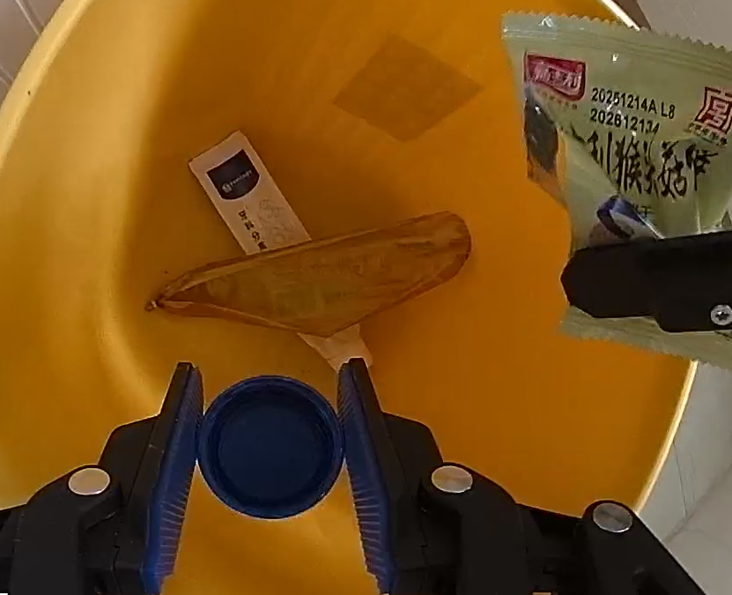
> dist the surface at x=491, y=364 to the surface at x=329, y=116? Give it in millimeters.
approximately 156 millimetres
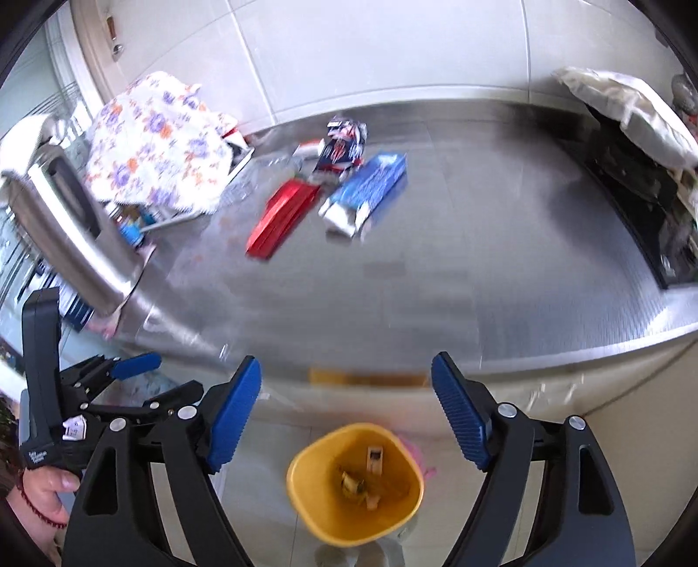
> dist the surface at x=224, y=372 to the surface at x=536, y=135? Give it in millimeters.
approximately 641 millimetres
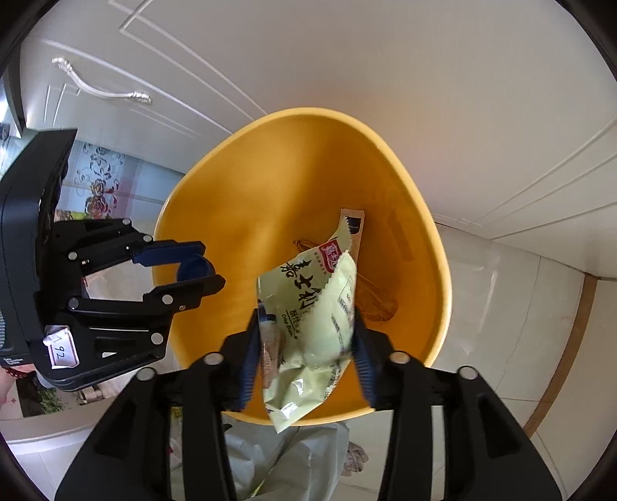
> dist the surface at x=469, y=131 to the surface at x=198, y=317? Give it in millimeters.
approximately 278 millimetres
